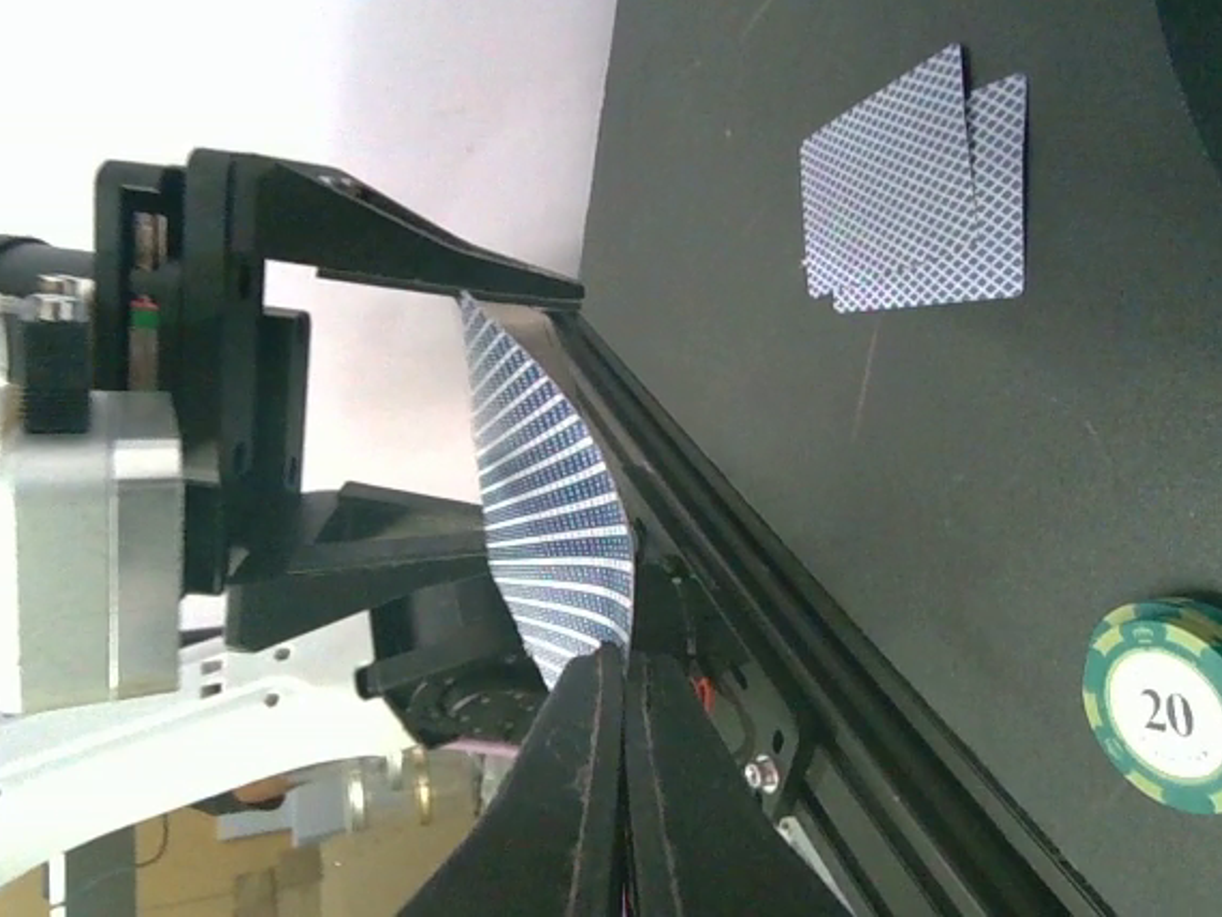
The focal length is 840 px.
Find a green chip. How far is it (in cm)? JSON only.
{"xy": [1188, 707], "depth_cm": 17.5}
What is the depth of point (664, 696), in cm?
7.8
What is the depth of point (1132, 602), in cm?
20.4
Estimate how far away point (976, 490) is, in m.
0.250
